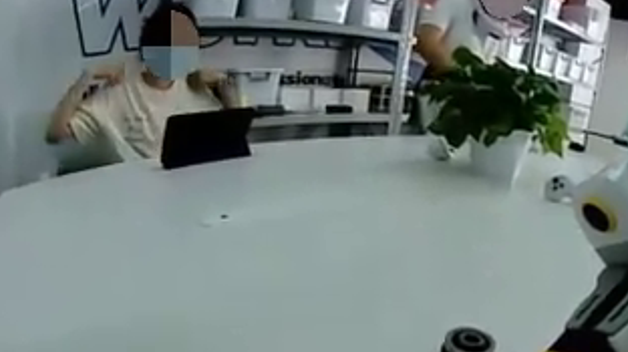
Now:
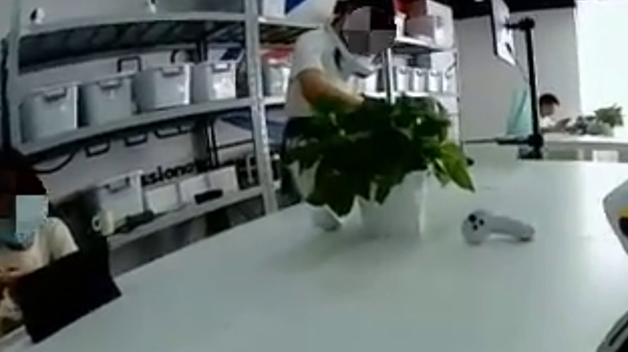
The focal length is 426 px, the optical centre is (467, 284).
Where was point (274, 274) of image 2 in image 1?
[385, 174]
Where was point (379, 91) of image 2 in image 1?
[521, 62]
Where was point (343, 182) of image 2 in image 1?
[461, 121]
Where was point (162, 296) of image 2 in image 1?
[285, 167]
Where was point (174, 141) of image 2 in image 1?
[319, 53]
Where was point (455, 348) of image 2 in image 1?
[500, 248]
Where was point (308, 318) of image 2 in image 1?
[403, 204]
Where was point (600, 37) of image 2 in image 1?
out of view
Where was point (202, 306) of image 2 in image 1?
[321, 177]
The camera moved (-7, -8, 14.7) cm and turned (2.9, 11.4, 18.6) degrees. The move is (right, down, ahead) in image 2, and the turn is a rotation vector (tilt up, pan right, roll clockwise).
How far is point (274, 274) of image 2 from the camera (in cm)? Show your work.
Same point in image 1: (385, 174)
Lens distortion: too large to triangulate
Depth ≈ 68.5 cm
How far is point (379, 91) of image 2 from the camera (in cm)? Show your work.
Same point in image 1: (521, 62)
Lens distortion: too large to triangulate
Depth ≈ 352.6 cm
